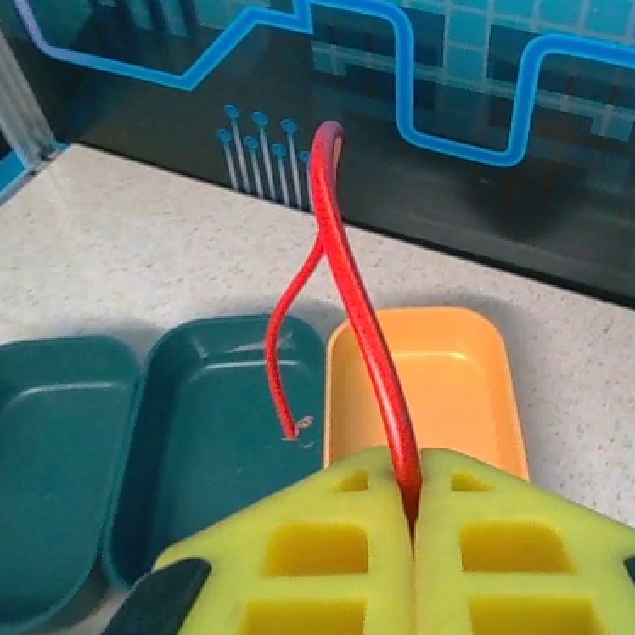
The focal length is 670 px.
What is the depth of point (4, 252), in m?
0.775
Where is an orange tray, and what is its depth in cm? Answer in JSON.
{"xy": [449, 354], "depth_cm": 66.5}
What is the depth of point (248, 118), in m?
0.748
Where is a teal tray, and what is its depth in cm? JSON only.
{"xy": [65, 460], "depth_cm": 59.9}
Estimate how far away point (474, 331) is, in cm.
63.7
